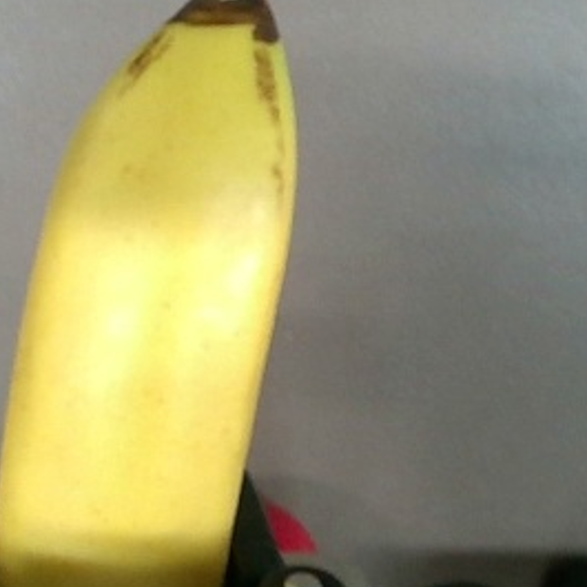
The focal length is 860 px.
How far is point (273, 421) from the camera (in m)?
0.317
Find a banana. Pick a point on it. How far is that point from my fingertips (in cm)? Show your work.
Where the fingertips would meet: at (121, 544), depth: about 16.4 cm
Banana: at (165, 233), depth: about 11.7 cm
Ahead = object depth - fingertip depth = 11.7 - 16.4 = -4.7 cm
Right of the fingertips: about 0.9 cm
Down from the fingertips: about -6.0 cm
Straight-line distance = sqrt(ahead^2 + right^2 + down^2) = sqrt((-4.7)^2 + 0.9^2 + (-6.0)^2) = 7.7 cm
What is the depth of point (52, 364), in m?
0.123
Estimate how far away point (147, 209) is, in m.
0.119
